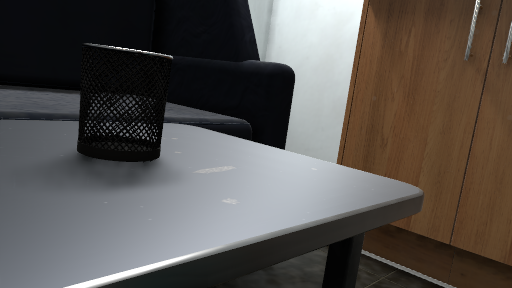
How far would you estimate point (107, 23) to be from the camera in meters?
1.382

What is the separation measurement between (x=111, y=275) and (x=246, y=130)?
0.993 meters

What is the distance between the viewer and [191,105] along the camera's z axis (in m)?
1.413

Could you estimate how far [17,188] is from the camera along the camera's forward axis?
0.944 ft

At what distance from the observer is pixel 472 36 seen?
114.6 cm

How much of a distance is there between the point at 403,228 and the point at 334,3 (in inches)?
49.92

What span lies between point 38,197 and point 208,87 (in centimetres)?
110.0

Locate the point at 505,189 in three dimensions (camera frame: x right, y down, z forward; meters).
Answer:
(0.664, 0.121, 1.137)

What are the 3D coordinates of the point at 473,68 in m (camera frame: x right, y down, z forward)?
(0.603, -0.209, 1.184)

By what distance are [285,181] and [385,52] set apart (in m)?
1.063

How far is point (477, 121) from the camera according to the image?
1.180m

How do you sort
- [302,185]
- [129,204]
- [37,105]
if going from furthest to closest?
[37,105] → [302,185] → [129,204]

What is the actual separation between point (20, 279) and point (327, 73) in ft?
6.882

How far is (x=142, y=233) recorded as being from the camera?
0.241 metres

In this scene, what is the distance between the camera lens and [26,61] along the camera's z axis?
1228mm

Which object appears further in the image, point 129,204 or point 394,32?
point 394,32

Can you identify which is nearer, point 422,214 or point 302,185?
point 302,185

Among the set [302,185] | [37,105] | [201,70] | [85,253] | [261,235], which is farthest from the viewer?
[201,70]

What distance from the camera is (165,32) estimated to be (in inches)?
59.87

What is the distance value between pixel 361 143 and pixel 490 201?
41.6 cm

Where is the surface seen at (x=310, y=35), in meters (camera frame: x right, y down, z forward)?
(0.286, -0.570, 2.245)

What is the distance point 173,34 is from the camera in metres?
1.490

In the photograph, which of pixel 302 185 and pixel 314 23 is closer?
pixel 302 185
